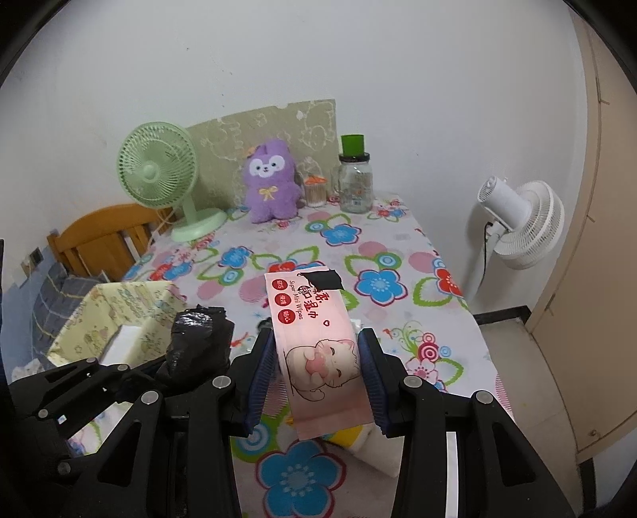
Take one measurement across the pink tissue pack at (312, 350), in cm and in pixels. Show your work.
Real size ≈ 3.8 cm
Edge pixels: (278, 358), (356, 341)
Size in the image = √((356 − 278)² + (358 − 341)²) = 80 px
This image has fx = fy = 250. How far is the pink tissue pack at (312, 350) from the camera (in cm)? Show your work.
Distance = focal length × real size ÷ size in the image = 250 × 3.8 ÷ 80 = 11.9 cm
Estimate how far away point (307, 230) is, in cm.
53.3
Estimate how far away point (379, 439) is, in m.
0.188
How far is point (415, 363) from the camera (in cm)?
25.4
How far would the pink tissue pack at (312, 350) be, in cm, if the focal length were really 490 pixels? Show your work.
Distance = focal length × real size ÷ size in the image = 490 × 3.8 ÷ 80 = 23.3 cm
